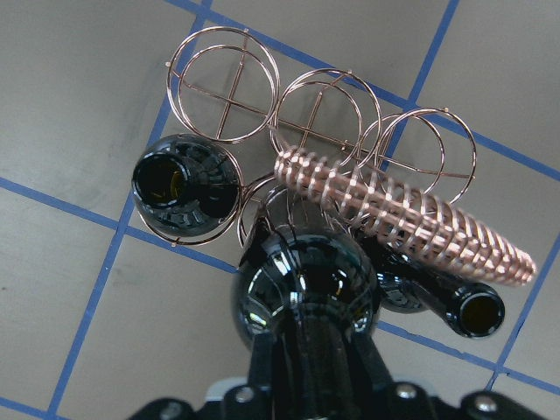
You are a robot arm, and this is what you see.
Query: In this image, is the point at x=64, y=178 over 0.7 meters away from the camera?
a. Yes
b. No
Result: b
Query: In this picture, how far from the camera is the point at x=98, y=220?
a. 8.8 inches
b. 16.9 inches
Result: b
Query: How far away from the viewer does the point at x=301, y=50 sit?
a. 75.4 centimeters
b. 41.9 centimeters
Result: b
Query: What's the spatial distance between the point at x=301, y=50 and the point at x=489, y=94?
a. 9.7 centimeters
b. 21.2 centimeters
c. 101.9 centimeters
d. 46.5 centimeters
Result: b
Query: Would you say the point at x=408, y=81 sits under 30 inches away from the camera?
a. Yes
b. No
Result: a
